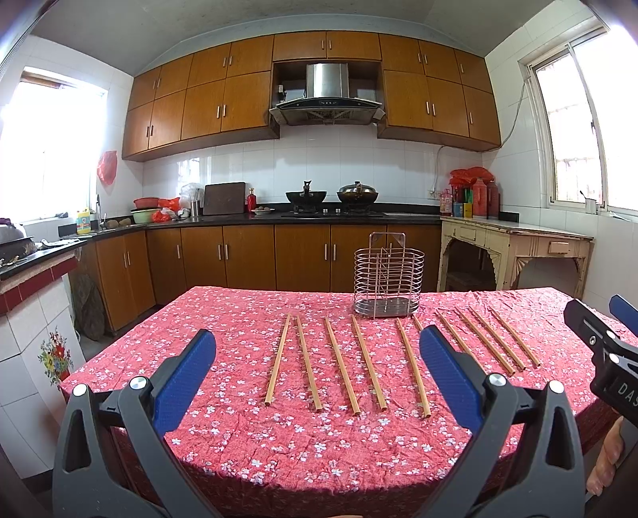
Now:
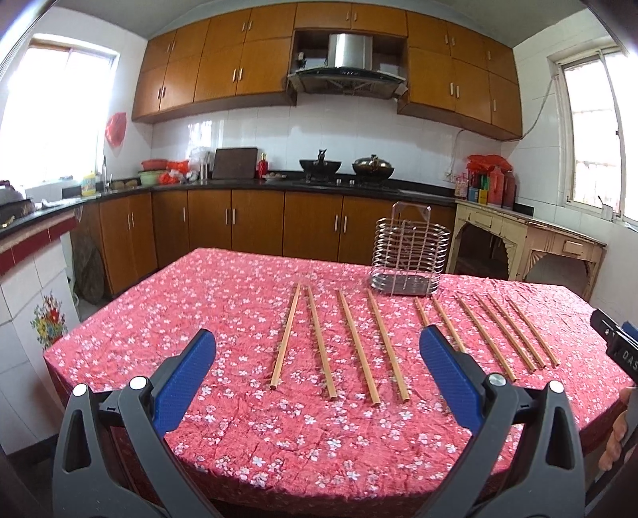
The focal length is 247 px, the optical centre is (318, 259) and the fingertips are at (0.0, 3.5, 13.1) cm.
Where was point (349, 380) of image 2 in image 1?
[333, 395]
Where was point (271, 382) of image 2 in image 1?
[266, 399]
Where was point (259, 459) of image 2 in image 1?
[257, 461]
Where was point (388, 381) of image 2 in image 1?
[369, 394]
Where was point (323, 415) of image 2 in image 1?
[310, 424]
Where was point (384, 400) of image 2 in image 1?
[364, 410]
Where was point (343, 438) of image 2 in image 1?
[328, 442]
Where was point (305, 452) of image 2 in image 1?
[295, 454]
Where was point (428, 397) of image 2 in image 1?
[405, 405]
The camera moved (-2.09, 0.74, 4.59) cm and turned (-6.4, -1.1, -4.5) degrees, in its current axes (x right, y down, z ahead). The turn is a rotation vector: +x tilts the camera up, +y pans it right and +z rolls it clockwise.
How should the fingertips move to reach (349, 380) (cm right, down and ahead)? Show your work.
Match in image 1: (333, 395)
Lens distortion: too large to triangulate
Estimated depth ≈ 23.7 cm
Right of the camera ≈ 3.3 cm
Down from the camera ≈ 12.9 cm
Offset = (right, down, depth) - fingertips = (3.3, 12.9, 23.7) - (0.0, 3.5, 13.1) = (3.3, 9.4, 10.6) cm
Between the fingers? no
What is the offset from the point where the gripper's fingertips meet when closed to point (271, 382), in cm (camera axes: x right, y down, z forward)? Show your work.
Match in image 1: (266, 399)
Lens distortion: too large to triangulate
Estimated depth ≈ 22.2 cm
Right of the camera ≈ -4.7 cm
Down from the camera ≈ 12.3 cm
Offset = (right, down, depth) - fingertips = (-4.7, 12.3, 22.2) - (0.0, 3.5, 13.1) = (-4.7, 8.8, 9.1) cm
Between the fingers? no
